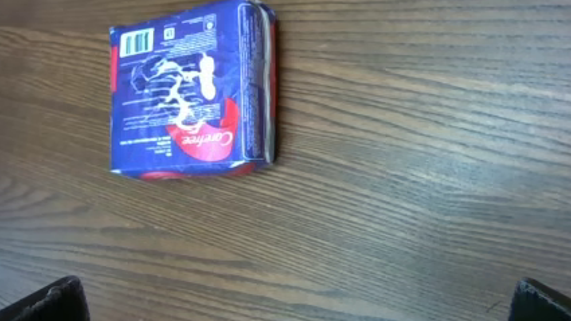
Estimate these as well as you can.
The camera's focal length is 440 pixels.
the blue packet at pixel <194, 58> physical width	12.6 cm
